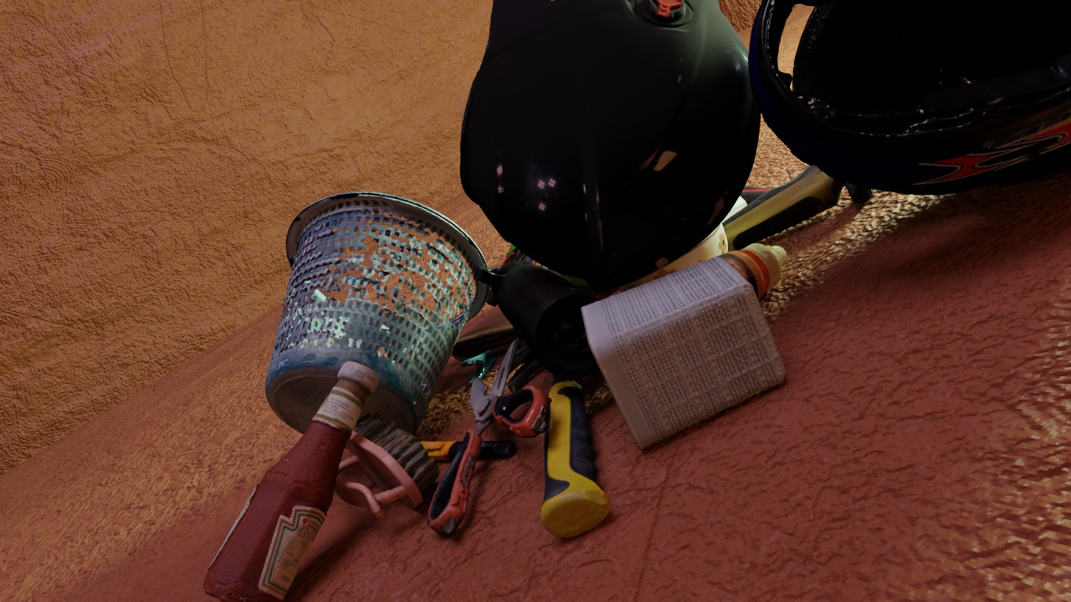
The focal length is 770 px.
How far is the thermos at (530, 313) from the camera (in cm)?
69.8
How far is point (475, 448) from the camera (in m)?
0.610
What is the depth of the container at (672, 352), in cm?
53.5
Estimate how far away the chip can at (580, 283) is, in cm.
96.2
